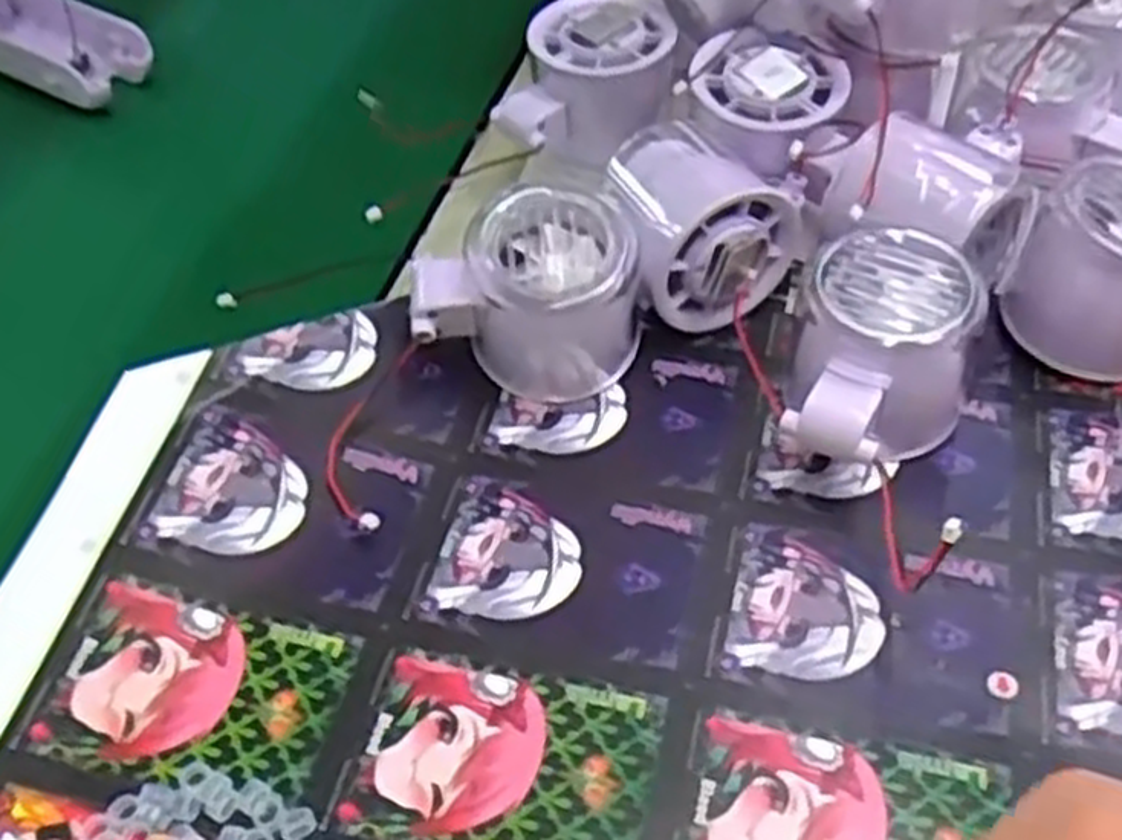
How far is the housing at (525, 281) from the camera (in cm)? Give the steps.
Endpoints: (409, 294), (638, 294)
True size ~ 7.8 cm
Size in the image = 638 - 409 = 229 px
Focal length ~ 1160 px
Distance = focal length * true size / size in the image = 1160 * 7.8 / 229 = 39.5 cm
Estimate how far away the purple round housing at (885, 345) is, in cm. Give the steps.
Endpoints: (885, 227), (885, 462)
True size ~ 7.6 cm
Size in the image = 462 - 227 = 235 px
Distance = focal length * true size / size in the image = 1160 * 7.6 / 235 = 37.5 cm
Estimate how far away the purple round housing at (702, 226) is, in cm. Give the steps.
Endpoints: (655, 124), (727, 325)
True size ~ 7.9 cm
Size in the image = sqrt((727 - 655)**2 + (325 - 124)**2) = 214 px
Distance = focal length * true size / size in the image = 1160 * 7.9 / 214 = 42.8 cm
